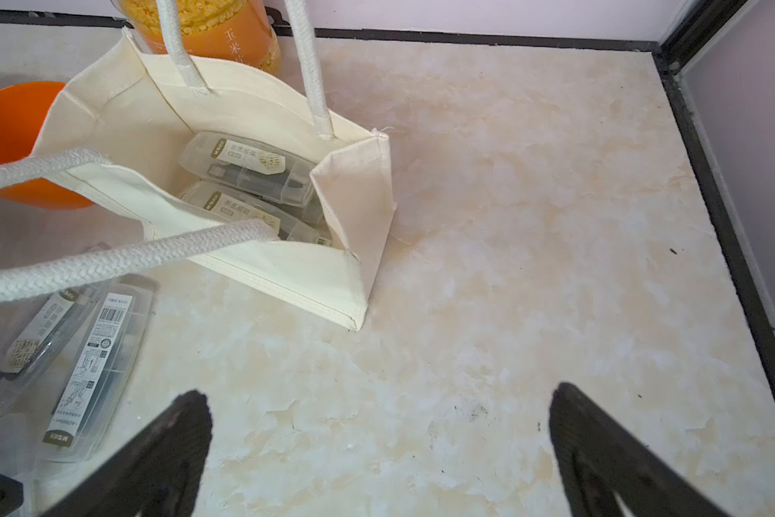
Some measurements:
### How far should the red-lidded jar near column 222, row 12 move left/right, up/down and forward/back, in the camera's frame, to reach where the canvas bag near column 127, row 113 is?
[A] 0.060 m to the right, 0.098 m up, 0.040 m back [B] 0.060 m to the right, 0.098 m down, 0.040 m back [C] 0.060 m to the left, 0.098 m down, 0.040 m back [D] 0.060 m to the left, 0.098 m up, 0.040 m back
[C]

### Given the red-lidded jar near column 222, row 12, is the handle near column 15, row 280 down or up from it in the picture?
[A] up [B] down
[B]

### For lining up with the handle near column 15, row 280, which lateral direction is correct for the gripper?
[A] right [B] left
[B]

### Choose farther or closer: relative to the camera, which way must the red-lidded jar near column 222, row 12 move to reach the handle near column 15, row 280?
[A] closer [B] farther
[A]

